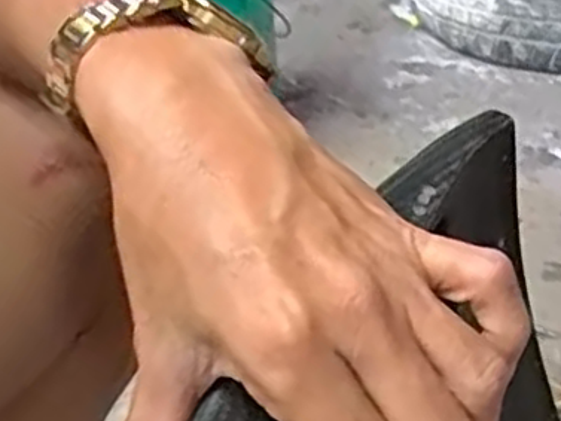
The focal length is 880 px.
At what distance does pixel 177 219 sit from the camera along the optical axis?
0.24 metres

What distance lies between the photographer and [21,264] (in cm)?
35.7

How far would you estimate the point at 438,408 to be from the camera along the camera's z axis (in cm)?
22.2

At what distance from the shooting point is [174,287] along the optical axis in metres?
0.24

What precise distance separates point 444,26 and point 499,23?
137 millimetres

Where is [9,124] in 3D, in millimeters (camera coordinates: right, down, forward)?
(-95, -30, 354)

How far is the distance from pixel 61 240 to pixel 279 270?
5.98 inches

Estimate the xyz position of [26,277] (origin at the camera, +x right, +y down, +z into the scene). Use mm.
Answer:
(-92, 26, 358)

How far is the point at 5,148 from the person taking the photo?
35.3 cm

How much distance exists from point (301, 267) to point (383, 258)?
24mm

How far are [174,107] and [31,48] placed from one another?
6.9 centimetres

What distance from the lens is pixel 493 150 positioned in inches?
12.36

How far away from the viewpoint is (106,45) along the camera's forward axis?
0.922 ft

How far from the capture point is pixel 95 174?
1.143ft

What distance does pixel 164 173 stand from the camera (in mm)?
250

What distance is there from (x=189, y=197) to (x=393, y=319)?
0.06 m

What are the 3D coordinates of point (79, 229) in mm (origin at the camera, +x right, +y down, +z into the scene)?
(-72, 8, 354)
